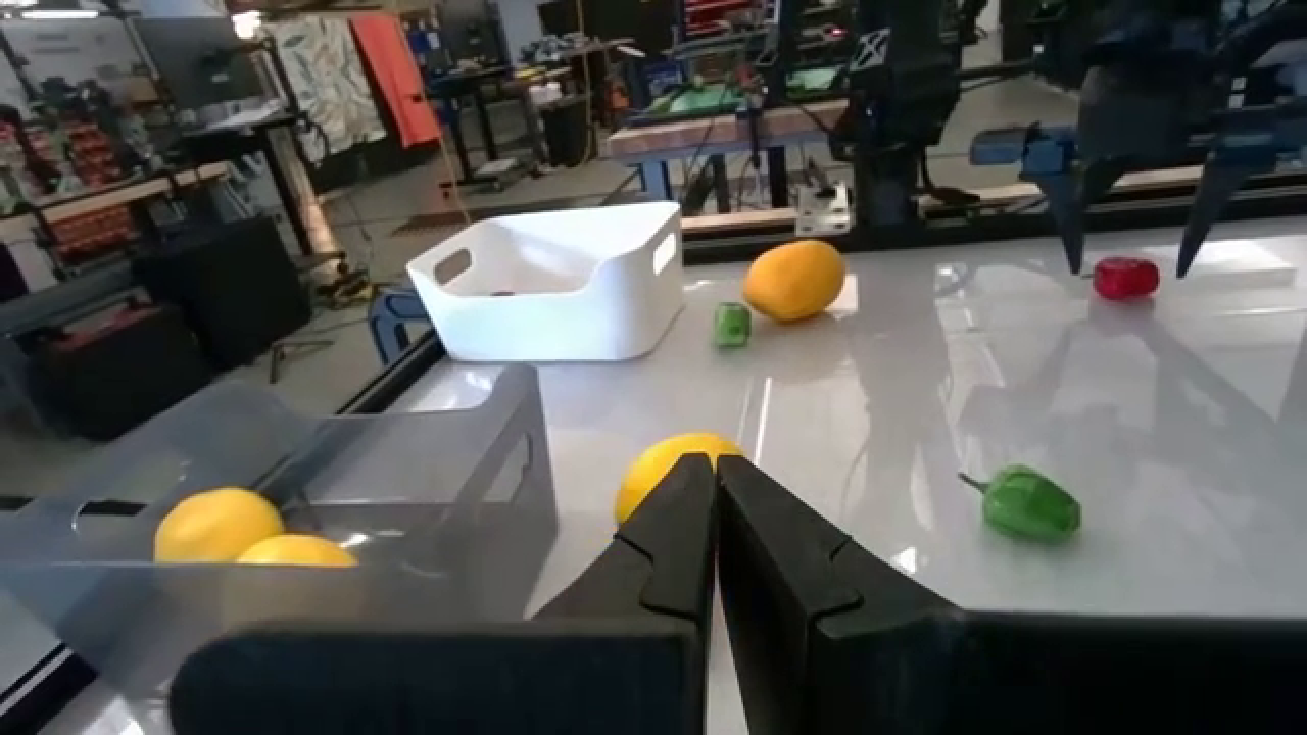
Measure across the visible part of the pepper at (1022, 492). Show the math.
Actual size: about 2.7 cm
Edges: (1004, 531), (1034, 470)
Apparent size = sqrt((1034 - 1004)^2 + (531 - 470)^2) = 68 px
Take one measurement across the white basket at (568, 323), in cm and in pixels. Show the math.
Actual size: about 19.8 cm
Edges: (421, 298), (680, 278)
Apparent size = sqrt((680 - 421)^2 + (298 - 278)^2) = 260 px
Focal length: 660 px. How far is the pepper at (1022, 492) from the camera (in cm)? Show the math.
Distance = focal length * actual size / apparent size = 660 * 2.7 / 68 = 26.2 cm
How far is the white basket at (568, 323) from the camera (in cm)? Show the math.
Distance = focal length * actual size / apparent size = 660 * 19.8 / 260 = 50.3 cm
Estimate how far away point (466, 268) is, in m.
0.575
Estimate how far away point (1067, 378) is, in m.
0.368
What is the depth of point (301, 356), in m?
3.056
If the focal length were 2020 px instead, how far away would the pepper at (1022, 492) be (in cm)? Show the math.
Distance = focal length * actual size / apparent size = 2020 * 2.7 / 68 = 80.2 cm
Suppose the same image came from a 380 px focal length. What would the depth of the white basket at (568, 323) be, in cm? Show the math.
Distance = focal length * actual size / apparent size = 380 * 19.8 / 260 = 28.9 cm
